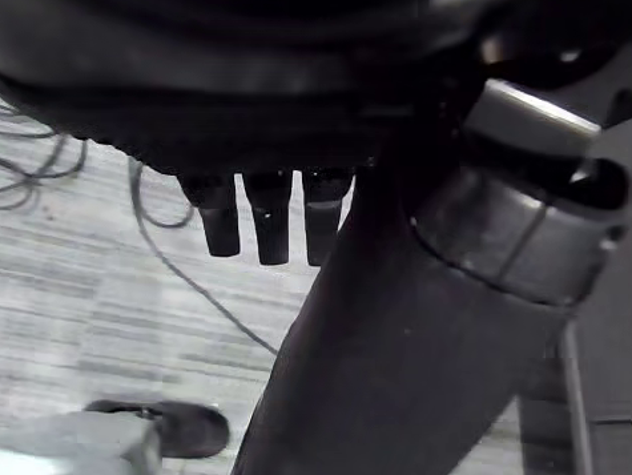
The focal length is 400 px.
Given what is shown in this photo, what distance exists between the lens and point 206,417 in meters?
0.58

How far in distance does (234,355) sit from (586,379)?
0.46m

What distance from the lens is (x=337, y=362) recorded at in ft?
0.24

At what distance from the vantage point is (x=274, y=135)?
0.07 m

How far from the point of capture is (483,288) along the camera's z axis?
5.9cm

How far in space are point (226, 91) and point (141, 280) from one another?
2.065 ft

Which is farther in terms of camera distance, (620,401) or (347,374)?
(620,401)

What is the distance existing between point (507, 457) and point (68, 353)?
0.75 meters

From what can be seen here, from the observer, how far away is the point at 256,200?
13.2cm

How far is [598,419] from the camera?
1.318 ft

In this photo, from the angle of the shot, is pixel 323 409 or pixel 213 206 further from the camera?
pixel 213 206

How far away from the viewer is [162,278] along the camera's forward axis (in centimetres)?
63.5

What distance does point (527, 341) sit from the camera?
0.06m

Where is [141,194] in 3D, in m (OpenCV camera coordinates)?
(-0.292, -0.070, 0.676)

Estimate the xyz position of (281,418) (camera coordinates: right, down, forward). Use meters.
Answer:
(-0.008, 0.040, 0.087)

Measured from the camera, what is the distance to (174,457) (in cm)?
55.0

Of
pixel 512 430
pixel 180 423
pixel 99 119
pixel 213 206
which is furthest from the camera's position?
pixel 512 430

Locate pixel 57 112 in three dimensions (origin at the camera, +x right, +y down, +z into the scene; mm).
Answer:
(-39, -19, 62)

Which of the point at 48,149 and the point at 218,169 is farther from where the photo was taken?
the point at 48,149

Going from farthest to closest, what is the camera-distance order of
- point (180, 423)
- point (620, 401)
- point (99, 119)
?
point (180, 423) > point (620, 401) > point (99, 119)

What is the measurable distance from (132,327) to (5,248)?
213mm

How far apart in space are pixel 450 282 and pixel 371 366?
22 millimetres

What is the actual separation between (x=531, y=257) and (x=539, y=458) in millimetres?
876
